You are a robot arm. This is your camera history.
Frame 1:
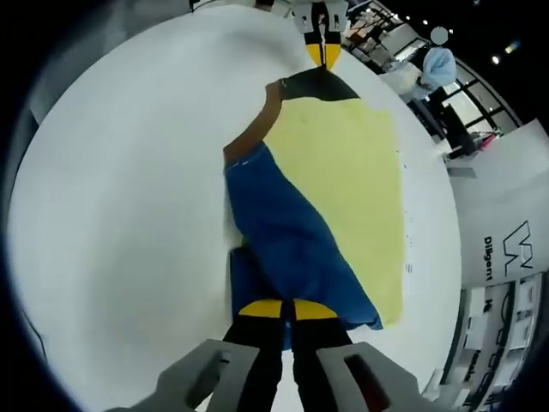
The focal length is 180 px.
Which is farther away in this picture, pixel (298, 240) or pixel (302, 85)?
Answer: pixel (302, 85)
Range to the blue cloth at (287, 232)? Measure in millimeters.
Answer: 125 millimetres
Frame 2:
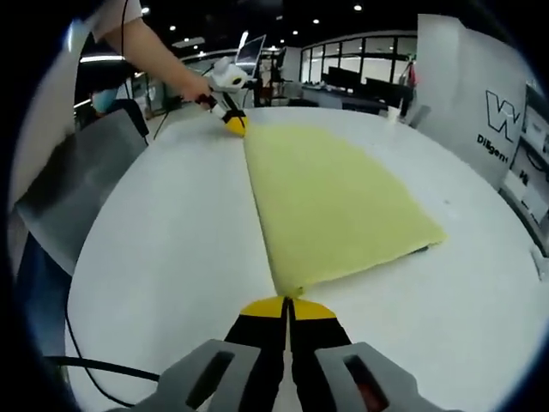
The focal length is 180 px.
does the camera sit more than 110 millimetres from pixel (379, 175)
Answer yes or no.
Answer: yes
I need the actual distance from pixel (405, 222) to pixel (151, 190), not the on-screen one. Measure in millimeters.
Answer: 350 millimetres
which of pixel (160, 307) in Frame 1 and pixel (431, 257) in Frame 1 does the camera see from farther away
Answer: pixel (431, 257) in Frame 1
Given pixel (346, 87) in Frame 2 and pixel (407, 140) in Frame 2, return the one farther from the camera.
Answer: pixel (346, 87) in Frame 2
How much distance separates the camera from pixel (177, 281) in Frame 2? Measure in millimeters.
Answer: 128 millimetres
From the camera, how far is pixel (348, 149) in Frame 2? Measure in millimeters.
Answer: 319 millimetres
